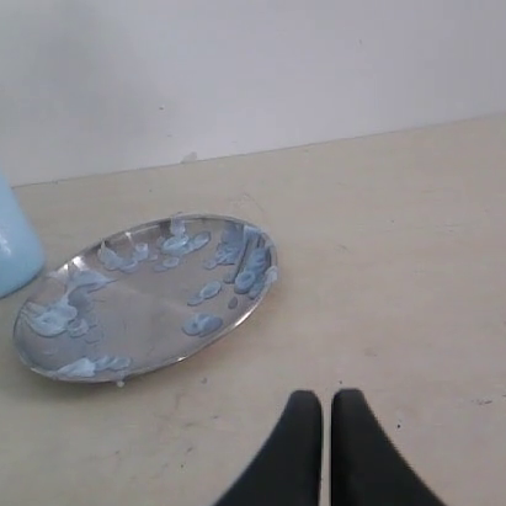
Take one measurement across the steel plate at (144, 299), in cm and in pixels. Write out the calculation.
Actual size: about 20.7 cm
Edges: (16, 349), (275, 246)
Apparent size = sqrt((275 - 16)^2 + (349 - 246)^2) = 279 px
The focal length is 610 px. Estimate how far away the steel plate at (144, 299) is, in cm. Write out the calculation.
Depth = focal length * actual size / apparent size = 610 * 20.7 / 279 = 45.3 cm
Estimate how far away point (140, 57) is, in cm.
65.1
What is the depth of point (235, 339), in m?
0.43
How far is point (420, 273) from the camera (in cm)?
45.9
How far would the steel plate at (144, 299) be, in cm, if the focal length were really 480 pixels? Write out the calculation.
Depth = focal length * actual size / apparent size = 480 * 20.7 / 279 = 35.6 cm
